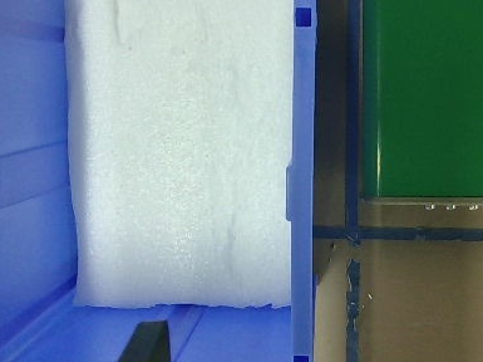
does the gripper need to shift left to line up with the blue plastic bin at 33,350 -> yes
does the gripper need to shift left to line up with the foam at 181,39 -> yes
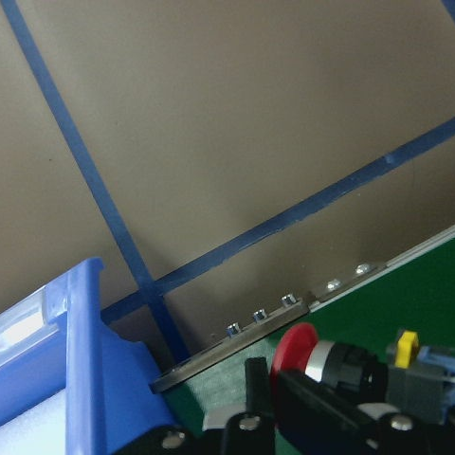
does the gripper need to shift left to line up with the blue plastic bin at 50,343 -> yes
